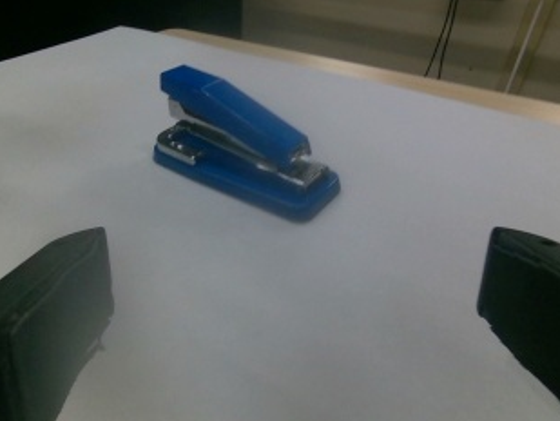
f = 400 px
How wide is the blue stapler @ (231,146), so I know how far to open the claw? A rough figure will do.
6 cm
